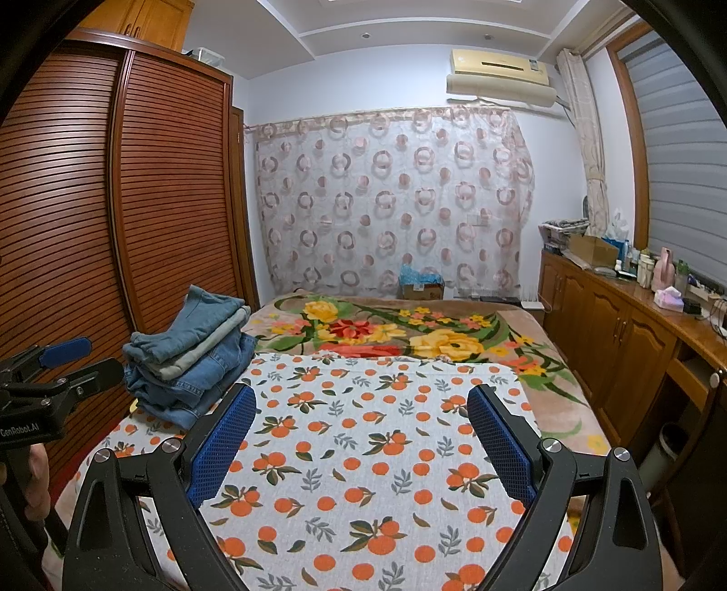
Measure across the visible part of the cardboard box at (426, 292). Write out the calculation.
Real size: about 29.7 cm
Endpoints: (402, 292), (443, 292)
Size in pixels = 443 - 402 = 41 px
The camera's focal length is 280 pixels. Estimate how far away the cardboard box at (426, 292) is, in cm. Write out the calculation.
Distance from the camera = focal length * real size / size in pixels = 280 * 29.7 / 41 = 202.8 cm
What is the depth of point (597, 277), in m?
1.13
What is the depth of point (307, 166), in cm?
204.8
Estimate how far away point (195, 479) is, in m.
0.06
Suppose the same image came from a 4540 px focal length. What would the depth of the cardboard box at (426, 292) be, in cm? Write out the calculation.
Distance from the camera = focal length * real size / size in pixels = 4540 * 29.7 / 41 = 3288.7 cm
